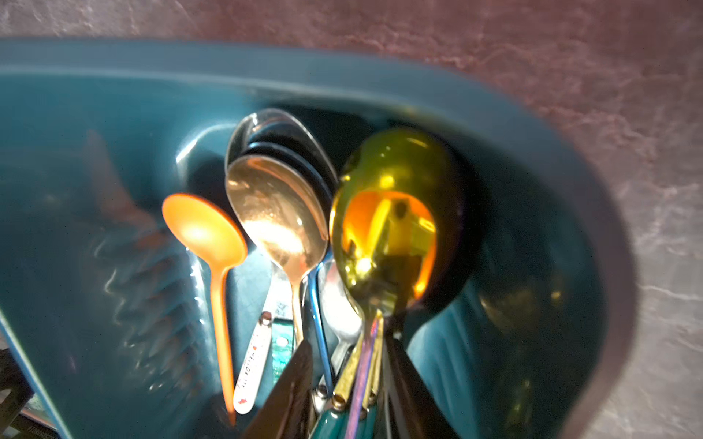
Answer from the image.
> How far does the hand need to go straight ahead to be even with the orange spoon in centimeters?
3
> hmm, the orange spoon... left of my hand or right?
left
